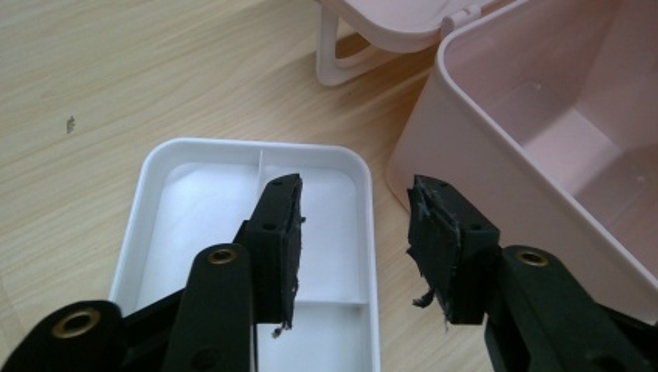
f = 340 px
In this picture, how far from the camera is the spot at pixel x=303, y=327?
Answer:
22.1 centimeters
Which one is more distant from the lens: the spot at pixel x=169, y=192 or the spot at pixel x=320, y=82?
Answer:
The spot at pixel x=320, y=82
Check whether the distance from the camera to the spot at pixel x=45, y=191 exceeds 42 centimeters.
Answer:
Nope
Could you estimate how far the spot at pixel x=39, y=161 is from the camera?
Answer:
25.1 centimeters
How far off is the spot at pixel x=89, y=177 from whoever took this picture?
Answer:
25.0 centimeters
